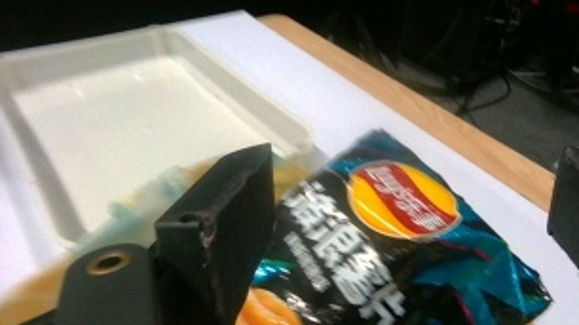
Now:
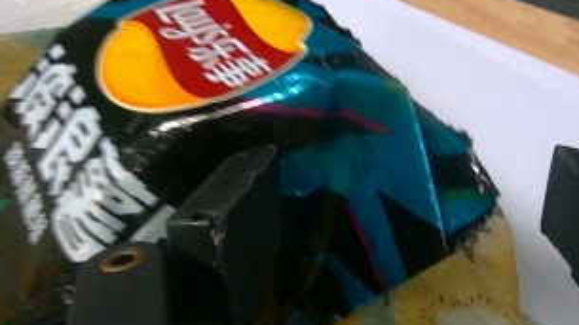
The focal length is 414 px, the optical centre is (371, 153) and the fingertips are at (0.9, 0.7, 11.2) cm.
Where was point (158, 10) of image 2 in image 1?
[367, 170]
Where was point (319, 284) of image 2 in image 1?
out of view
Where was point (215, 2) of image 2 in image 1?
[396, 171]
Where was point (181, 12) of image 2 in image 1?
[379, 173]
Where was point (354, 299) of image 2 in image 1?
out of view
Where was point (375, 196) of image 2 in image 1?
[479, 291]
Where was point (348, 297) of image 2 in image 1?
out of view
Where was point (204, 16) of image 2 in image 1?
[392, 179]
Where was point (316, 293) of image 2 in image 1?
out of view
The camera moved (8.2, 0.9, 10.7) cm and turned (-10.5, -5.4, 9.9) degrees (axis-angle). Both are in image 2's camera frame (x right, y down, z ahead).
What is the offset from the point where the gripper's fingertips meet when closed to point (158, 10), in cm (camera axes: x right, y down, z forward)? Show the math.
Same point in image 1: (367, 170)
Lens distortion: small
With the camera's turn undone = (367, 170) rotated by (10.5, 5.4, -9.9) degrees = (403, 91)
Disparity in x = 403 - 158 = 245 px
Pixels from centre = 403 - 371 = 32 px
Depth = (focal length · move right - pixels from centre · move ahead) / disparity = (414 · 8.2 - 32 · 10.7) / 245 = (3394.8 - 342.4) / 245 = 3052.4 / 245 = 12.5 cm
Right of the camera = (x - centre x) · depth / focal length = (158 - 371) · 12.5 / 414 = -6.4 cm
Down from the camera = (y - centre y) · depth / focal length = (10 - 153) · 12.5 / 414 = -4.3 cm
Offset = (right, down, depth) - fingertips = (-6.4, -4.3, 12.5) - (0.9, 0.7, 11.2) = (-7.3, -5.0, 1.3) cm
Is that point where the fingertips would close? no
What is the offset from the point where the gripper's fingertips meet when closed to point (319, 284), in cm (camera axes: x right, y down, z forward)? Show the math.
Same point in image 1: out of view, so can't triangulate
Depth ≈ 13.2 cm
Right of the camera = (x - centre x) · depth / focal length = (319 - 371) · 13.2 / 414 = -1.7 cm
Down from the camera = (y - centre y) · depth / focal length = (284 - 153) · 13.2 / 414 = 4.2 cm
Offset = (right, down, depth) - fingertips = (-1.7, 4.2, 13.2) - (0.9, 0.7, 11.2) = (-2.6, 3.5, 2.0) cm
Is that point where the fingertips would close? no
